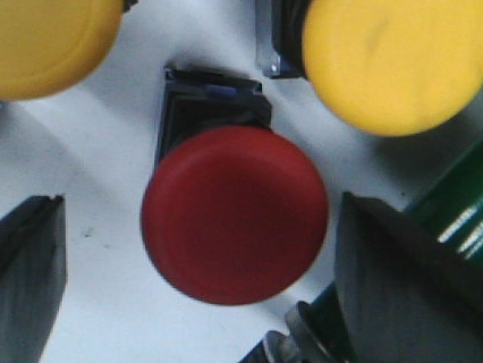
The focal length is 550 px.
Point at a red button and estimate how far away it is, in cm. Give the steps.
Position in the image: (235, 207)
Edges: (142, 215), (328, 215)
Span in pixels = 328 − 142 = 186 px
Physical span ≈ 3.8 cm
Depth = focal length × physical span ÷ span in pixels = 550 × 3.8 ÷ 186 = 11.2 cm
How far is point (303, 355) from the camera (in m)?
0.133
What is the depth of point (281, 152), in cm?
11.0
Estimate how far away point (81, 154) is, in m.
0.184
